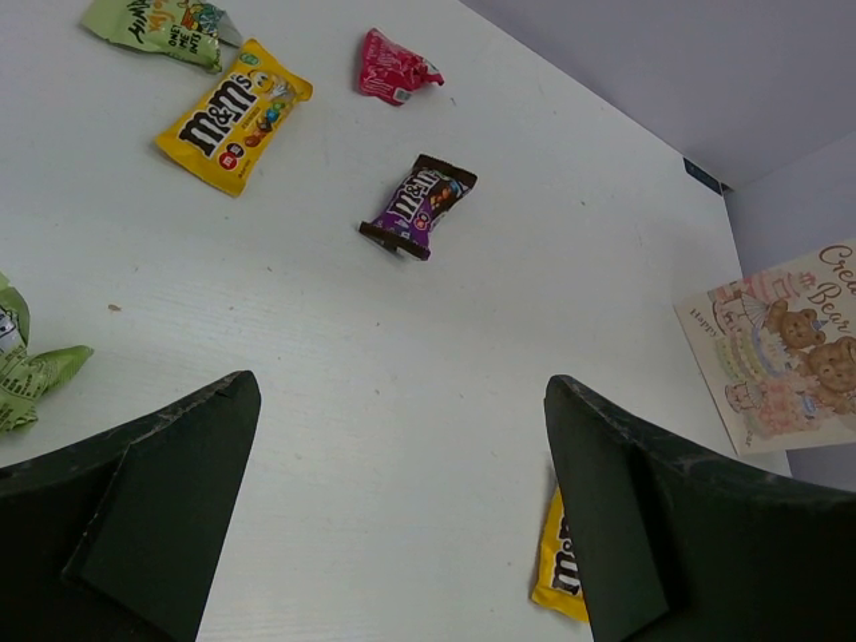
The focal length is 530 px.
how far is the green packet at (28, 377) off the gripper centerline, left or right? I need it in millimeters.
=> 193 millimeters to the left.
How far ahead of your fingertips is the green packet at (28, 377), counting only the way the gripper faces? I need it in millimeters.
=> Looks like 63 millimeters.
